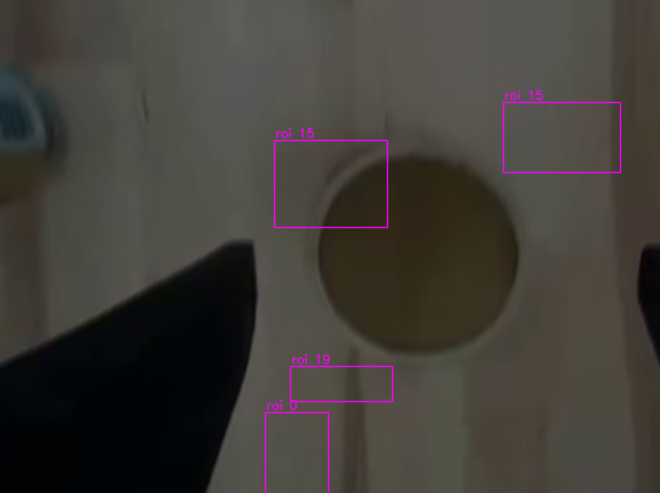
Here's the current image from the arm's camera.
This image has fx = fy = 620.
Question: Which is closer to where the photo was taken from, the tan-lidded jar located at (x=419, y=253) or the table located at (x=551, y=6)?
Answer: The tan-lidded jar

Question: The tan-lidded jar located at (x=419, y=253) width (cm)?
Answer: 5.2 cm

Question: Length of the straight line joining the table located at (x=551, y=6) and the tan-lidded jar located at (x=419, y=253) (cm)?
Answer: 15.0 cm

